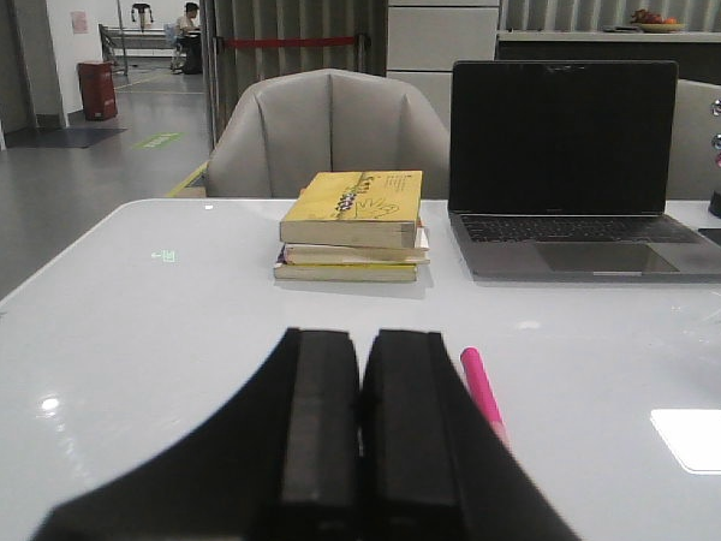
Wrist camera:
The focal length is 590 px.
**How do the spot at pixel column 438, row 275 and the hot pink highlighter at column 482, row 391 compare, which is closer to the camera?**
hot pink highlighter at column 482, row 391

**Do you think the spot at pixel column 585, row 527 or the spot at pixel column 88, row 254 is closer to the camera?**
spot at pixel column 585, row 527

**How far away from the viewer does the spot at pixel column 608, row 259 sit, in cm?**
66.8

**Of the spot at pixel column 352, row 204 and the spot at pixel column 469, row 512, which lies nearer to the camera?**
spot at pixel column 469, row 512

